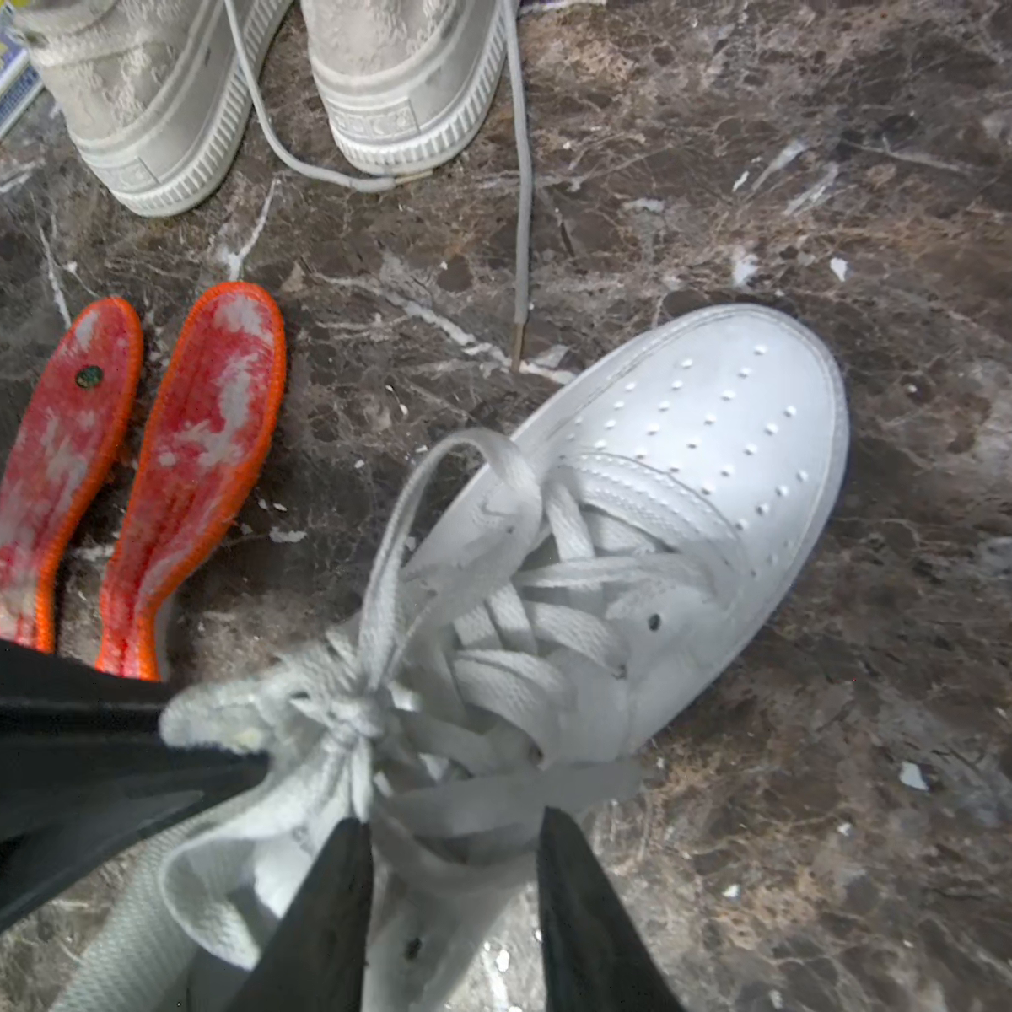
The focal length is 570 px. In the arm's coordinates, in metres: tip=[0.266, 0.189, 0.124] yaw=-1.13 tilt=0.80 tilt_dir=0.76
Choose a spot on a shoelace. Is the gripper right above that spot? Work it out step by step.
Shoelace: pixel (405, 722)
Going straight down, the gripper lands at: (461, 834)
Offset right in the picture ~ -0.011 m
Offset up in the picture ~ 0.019 m
Picture right, in the arm's axes = (cos(yaw), sin(yaw)) = (cos(-1.13), sin(-1.13)) = (0.427, -0.904)
Picture up, in the arm's axes = (-sin(yaw), cos(yaw)) = (0.904, 0.427)
Move = offset right * picture right + offset up * picture up = -0.011 * (0.427, -0.904) + 0.019 * (0.904, 0.427) = (0.012, 0.018) m
Goal = tip + move = (0.266, 0.189) + (0.012, 0.018) = (0.278, 0.207) m
Length of the move = sqrt(0.012**2 + 0.018**2) = 0.022 m
Lined up (within 0.02 m)? 0.022 >= 0.02, so no
